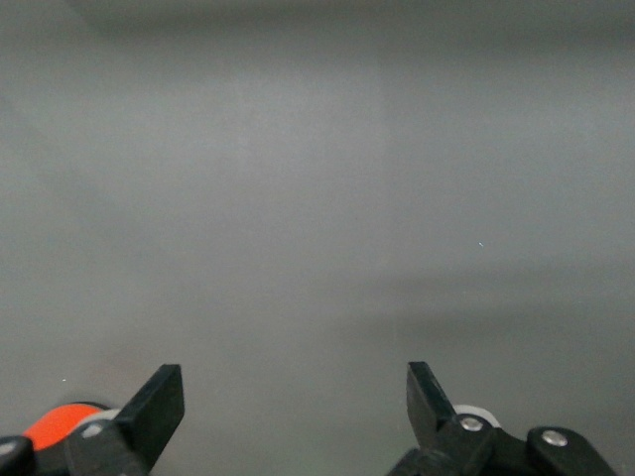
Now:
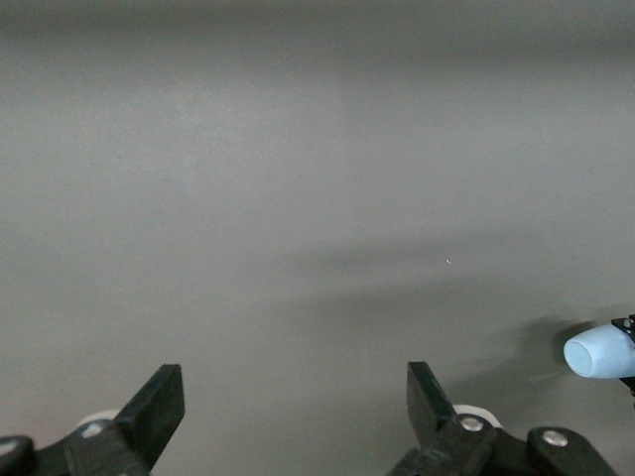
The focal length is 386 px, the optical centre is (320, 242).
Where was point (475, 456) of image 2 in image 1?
on the gripper
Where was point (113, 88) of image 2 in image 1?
[184, 78]
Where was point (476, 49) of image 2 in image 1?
[516, 36]
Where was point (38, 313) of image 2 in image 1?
[115, 268]
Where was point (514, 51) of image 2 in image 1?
[557, 37]
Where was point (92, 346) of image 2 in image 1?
[155, 300]
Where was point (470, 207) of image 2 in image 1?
[505, 192]
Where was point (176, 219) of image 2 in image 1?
[229, 192]
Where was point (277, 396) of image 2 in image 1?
[310, 360]
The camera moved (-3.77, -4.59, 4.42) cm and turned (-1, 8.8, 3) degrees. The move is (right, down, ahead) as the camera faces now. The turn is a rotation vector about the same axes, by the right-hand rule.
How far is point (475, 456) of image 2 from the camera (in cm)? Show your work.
Same point in image 1: it moves with the camera, so can't triangulate
Depth ≈ 9.3 cm
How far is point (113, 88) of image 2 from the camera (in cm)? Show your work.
Same point in image 1: (184, 78)
Lens distortion: small
Corrected for the turn = (184, 78) rotated by (1, -8.8, -3) degrees = (102, 67)
Parallax in y = 67 - 88 = -21 px
Pixels from centre = 67 - 242 = -175 px
Depth = (focal length · move down - pixels from centre · move ahead) / parallax = (386 · (-4.59) - (-175) · 4.42) / (-21) = (-1771.74 - (-773.5)) / (-21) = -998.24 / (-21) = 47.5 cm
